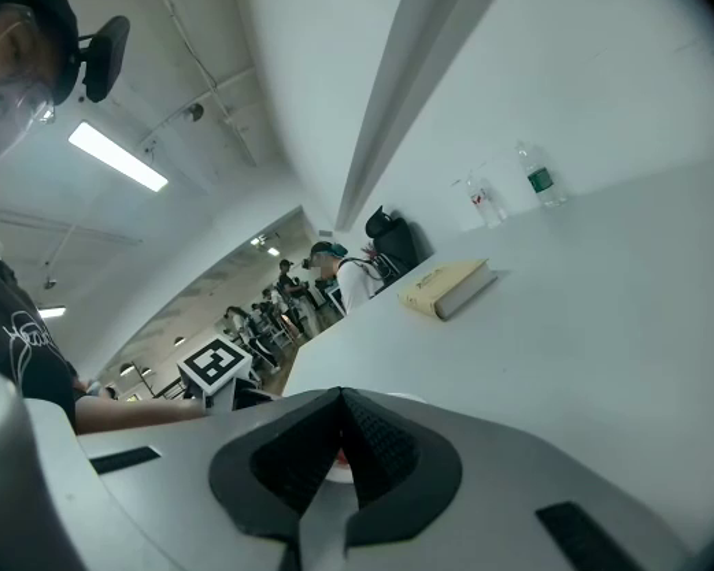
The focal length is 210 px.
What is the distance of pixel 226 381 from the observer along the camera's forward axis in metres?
0.17

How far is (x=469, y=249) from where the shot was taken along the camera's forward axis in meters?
0.67

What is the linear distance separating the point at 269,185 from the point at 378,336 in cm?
318.4

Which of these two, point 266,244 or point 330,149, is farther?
point 266,244

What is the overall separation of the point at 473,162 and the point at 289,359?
4.00 metres

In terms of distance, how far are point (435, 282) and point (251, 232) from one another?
3033mm

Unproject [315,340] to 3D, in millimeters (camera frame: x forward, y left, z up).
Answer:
(841, 172, -231)

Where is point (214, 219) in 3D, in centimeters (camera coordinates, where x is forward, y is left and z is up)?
(268.2, 215.3, 101.7)

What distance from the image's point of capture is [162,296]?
8.322ft

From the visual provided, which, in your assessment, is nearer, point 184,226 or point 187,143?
point 187,143

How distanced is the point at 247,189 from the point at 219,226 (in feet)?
2.31

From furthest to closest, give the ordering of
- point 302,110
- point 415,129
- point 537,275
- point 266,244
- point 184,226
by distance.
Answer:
1. point 266,244
2. point 184,226
3. point 302,110
4. point 415,129
5. point 537,275

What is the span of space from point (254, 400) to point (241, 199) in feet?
11.06

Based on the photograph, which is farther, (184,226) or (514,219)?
(184,226)

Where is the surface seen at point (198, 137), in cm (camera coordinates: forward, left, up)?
(172.4, 181.4, 174.1)

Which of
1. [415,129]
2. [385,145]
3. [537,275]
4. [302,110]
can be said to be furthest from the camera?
[302,110]

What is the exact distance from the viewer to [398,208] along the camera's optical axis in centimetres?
141.4

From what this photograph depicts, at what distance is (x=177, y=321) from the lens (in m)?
3.83

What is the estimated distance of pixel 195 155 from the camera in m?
1.93

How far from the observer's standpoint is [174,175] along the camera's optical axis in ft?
6.42

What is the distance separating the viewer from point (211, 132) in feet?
5.89

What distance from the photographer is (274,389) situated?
8.932ft

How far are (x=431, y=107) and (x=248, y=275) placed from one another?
448.8 centimetres
